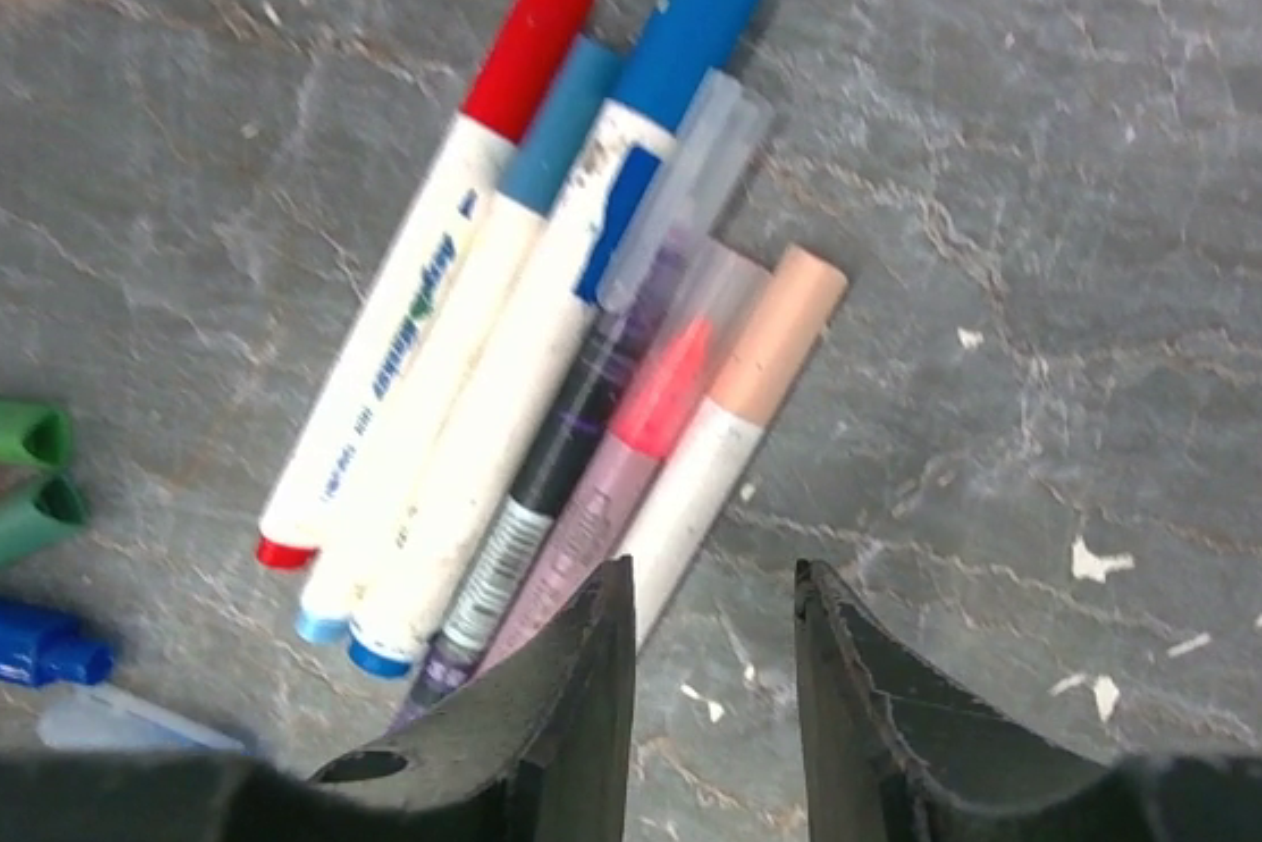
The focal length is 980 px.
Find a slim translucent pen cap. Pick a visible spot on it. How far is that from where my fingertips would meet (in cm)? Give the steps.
Where the fingertips would meet: pixel (715, 579), depth ≈ 15.0 cm
Slim translucent pen cap: pixel (720, 289), depth ≈ 17.1 cm
Ahead = object depth - fingertip depth = 17.1 - 15.0 = 2.1 cm
Right of the fingertips ≈ 0.1 cm
Down from the fingertips ≈ -4.8 cm
Distance = √(ahead² + right² + down²) = √(2.1² + 0.1² + (-4.8)²) = 5.2 cm
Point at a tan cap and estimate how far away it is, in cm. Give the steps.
Location: (800, 296)
Edge pixels: (734, 414), (821, 259)
Span in pixels = √((821 - 734)² + (414 - 259)²) = 178 px
Actual span ≈ 3.1 cm
Distance from the camera = focal length × actual span / span in pixels = 980 × 3.1 / 178 = 17.1 cm
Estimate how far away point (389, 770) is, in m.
0.072
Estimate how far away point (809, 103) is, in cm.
17.3
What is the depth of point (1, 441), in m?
0.190
